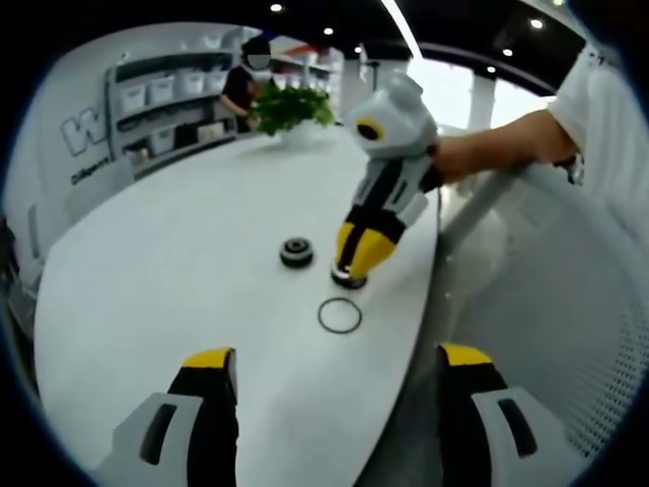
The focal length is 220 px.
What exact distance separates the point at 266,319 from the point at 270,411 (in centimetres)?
9.4

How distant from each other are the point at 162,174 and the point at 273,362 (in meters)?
0.98

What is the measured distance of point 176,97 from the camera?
1.24 meters

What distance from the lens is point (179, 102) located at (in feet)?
4.64

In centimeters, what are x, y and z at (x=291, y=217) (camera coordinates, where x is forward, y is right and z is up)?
(36.3, -6.9, 5.6)

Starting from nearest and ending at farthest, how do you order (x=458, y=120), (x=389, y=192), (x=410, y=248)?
1. (x=389, y=192)
2. (x=410, y=248)
3. (x=458, y=120)

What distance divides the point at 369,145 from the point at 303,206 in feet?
0.74

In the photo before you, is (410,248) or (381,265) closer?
(381,265)

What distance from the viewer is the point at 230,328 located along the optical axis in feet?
0.62

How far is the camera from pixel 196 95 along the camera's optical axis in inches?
55.01

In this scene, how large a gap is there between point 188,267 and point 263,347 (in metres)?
0.17

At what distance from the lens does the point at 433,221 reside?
37.0 cm

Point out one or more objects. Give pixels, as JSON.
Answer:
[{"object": "small round metal wheel", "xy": [349, 279]}]

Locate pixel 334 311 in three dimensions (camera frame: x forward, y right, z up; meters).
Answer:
(0.213, 0.003, -0.063)

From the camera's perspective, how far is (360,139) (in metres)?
0.19

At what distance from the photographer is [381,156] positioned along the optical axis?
205mm

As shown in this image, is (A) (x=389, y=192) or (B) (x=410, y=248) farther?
(B) (x=410, y=248)

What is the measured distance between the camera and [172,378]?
134 mm
